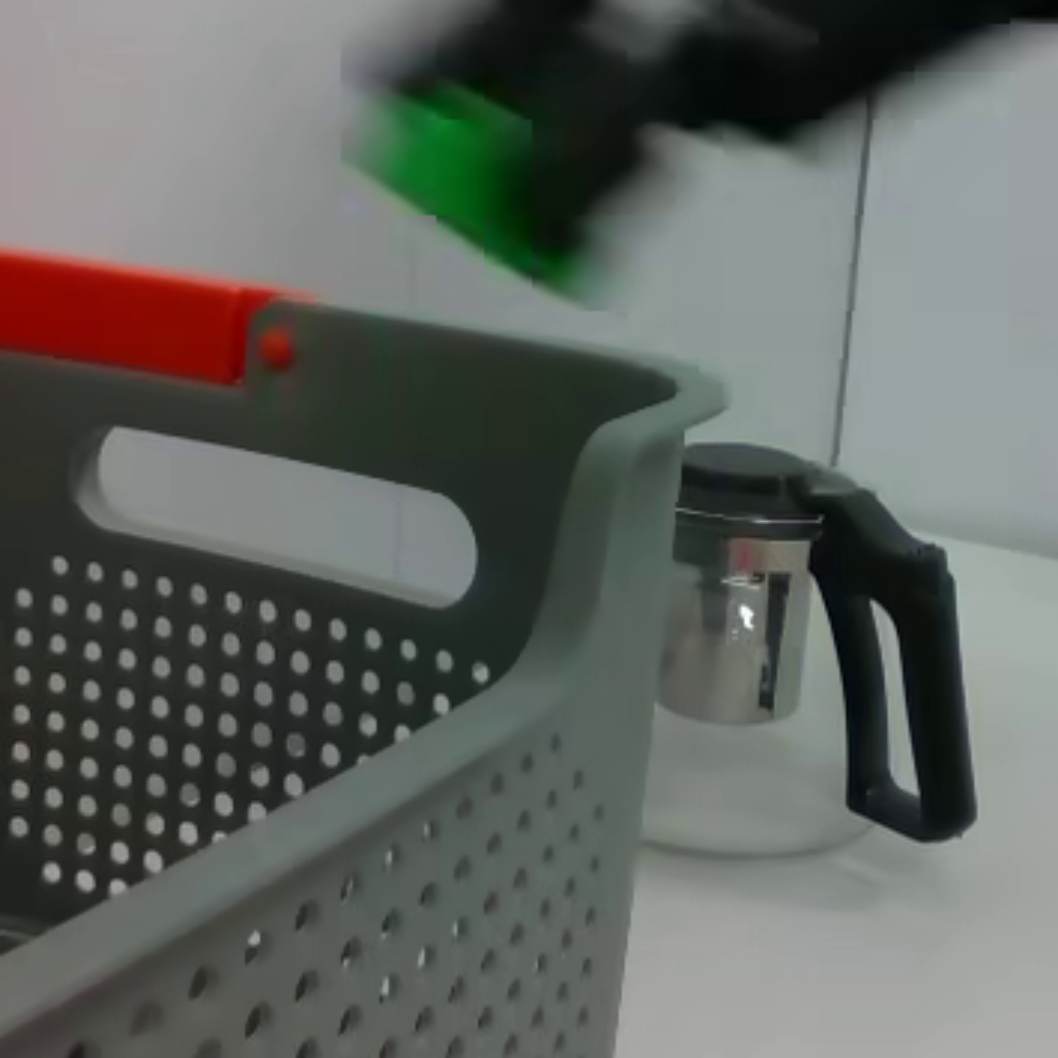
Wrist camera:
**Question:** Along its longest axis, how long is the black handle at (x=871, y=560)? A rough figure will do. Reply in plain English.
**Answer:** The actual length of the black handle at (x=871, y=560) is close to 11 centimeters.

